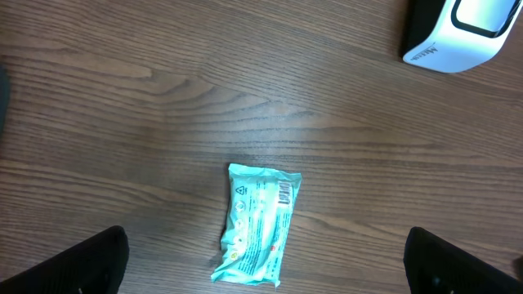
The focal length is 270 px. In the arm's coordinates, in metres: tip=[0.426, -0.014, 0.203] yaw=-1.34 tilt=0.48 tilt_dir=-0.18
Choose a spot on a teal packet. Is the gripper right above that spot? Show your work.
Teal packet: pixel (264, 187)
Where the gripper would land: (224, 175)
Gap right in the picture ≈ 0.041 m
Gap up in the picture ≈ -0.012 m
Picture right, in the arm's axes = (cos(yaw), sin(yaw)) = (cos(-1.34), sin(-1.34)) = (0.229, -0.973)
Picture up, in the arm's axes = (-sin(yaw), cos(yaw)) = (0.973, 0.229)
Move = gap right · picture right + gap up · picture up = 0.041 · (0.229, -0.973) + (-0.012) · (0.973, 0.229) = (-0.002, -0.043) m
Goal = tip + move = (0.426, -0.014) + (-0.002, -0.043) = (0.424, -0.057) m
Distance to move = √((-0.002)² + (-0.043)²) = 0.043 m
Lined up (within 0.02 m)? 0.043 ≥ 0.02, so no
